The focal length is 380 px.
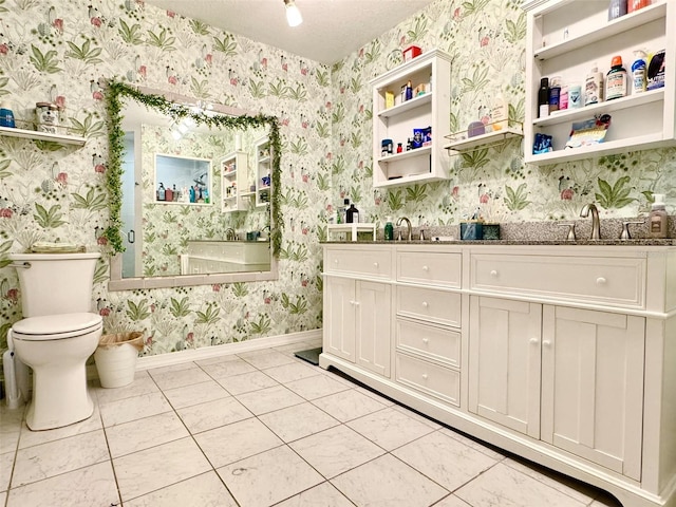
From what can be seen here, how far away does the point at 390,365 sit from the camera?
2.35 m

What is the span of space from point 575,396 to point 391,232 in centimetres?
173

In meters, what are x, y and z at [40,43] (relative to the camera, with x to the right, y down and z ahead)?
(-1.91, -1.35, 2.45)

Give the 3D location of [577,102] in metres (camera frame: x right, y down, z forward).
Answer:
(1.20, -0.76, 1.92)

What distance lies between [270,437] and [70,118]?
2437 millimetres

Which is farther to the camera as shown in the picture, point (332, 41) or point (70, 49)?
point (332, 41)

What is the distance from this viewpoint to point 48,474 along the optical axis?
1.59 meters

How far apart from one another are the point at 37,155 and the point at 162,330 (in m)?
1.44

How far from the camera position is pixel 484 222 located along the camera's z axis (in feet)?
7.65

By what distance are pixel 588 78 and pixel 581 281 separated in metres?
1.07

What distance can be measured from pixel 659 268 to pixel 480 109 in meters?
1.54

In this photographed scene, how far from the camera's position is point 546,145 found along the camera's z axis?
6.69 ft

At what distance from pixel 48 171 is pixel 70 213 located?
0.29 meters

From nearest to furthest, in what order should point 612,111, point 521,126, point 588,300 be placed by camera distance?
point 588,300, point 612,111, point 521,126

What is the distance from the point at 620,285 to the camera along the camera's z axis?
1386 millimetres

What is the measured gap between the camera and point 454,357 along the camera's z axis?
196cm

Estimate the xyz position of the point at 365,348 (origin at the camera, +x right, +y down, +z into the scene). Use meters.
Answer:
(0.19, 0.63, 2.54)

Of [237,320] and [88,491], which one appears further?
[237,320]

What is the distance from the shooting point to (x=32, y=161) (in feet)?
8.04

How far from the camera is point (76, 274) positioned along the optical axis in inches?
94.2

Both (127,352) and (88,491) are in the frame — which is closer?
(88,491)

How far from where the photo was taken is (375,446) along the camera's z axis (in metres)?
1.81

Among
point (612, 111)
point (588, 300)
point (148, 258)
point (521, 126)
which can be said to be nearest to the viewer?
point (588, 300)
